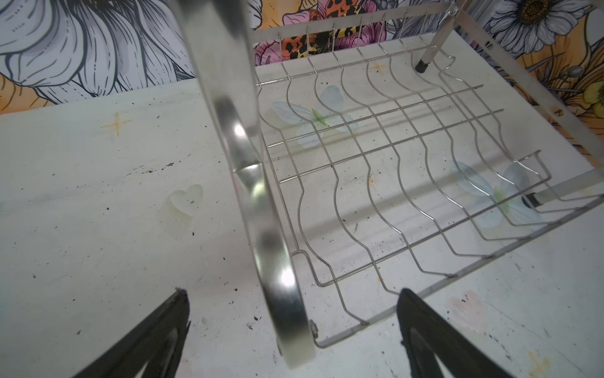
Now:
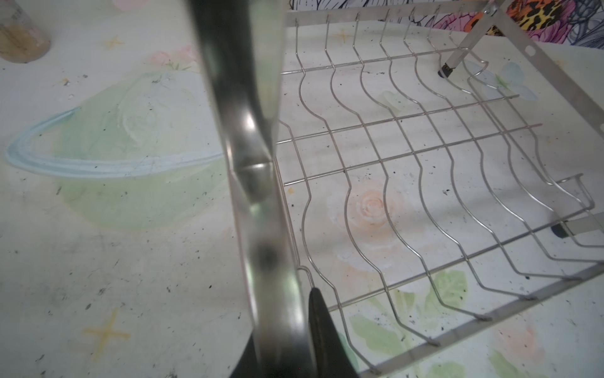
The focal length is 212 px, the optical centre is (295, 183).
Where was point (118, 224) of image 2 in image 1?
out of view
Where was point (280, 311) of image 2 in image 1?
moved
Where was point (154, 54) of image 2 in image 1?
out of view
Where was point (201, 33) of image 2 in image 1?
moved
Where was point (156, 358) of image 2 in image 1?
out of view
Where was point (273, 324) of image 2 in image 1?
moved
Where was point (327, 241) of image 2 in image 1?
moved
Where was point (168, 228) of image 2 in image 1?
out of view
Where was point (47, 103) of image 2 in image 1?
out of view
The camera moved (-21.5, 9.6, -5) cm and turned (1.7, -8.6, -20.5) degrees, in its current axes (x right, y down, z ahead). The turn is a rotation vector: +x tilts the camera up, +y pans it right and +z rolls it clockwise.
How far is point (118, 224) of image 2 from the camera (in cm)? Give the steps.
Same point in image 1: out of view, so can't triangulate
Depth ≈ 19.0 cm
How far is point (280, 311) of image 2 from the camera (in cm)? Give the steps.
Same point in image 1: it moved, so can't triangulate
Depth ≈ 4.8 cm
